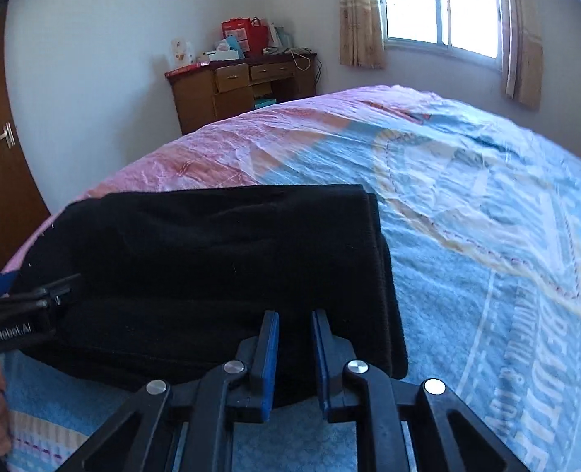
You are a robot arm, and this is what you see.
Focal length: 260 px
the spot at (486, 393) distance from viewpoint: 8 centimetres
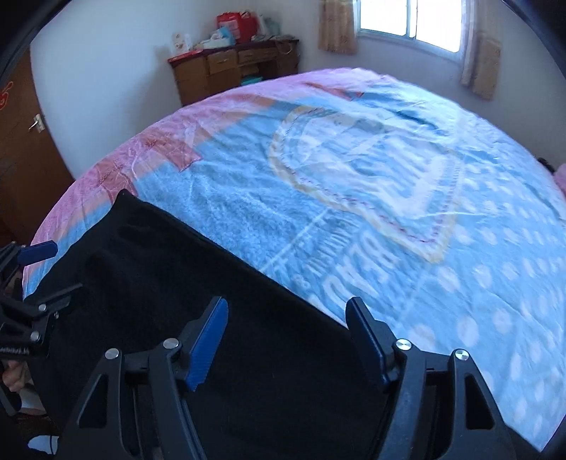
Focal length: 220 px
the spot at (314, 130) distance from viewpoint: 35 centimetres
